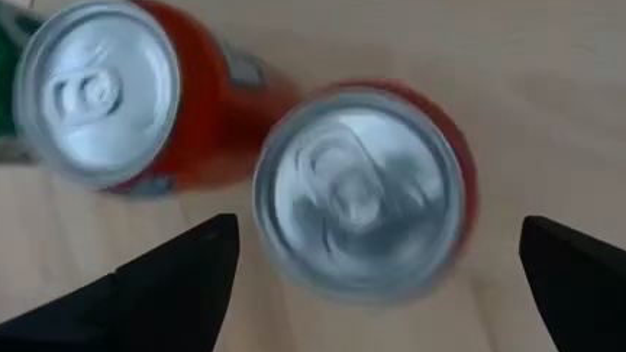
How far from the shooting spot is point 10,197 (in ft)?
1.142

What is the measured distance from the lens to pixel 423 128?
114 millimetres

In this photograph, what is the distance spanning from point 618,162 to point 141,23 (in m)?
0.210

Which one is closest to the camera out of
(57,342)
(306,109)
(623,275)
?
(57,342)

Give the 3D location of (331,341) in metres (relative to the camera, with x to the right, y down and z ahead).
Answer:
(0.012, 0.101, 0.292)

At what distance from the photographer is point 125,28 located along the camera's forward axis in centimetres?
13.4

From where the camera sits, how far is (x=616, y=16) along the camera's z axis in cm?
20.8

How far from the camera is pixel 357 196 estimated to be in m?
0.118

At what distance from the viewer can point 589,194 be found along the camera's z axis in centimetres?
21.4

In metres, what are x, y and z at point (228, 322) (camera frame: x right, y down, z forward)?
(-0.054, 0.094, 0.309)

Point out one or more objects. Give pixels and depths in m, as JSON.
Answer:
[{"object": "Coca-Cola can", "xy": [361, 194], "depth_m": 0.117}]

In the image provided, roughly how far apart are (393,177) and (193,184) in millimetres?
76

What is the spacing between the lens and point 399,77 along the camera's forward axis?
0.234 meters

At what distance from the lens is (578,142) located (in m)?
0.214

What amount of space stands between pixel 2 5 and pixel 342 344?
241 millimetres

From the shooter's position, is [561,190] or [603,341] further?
[561,190]

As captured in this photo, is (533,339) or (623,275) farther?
(533,339)

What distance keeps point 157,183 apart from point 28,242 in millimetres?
257
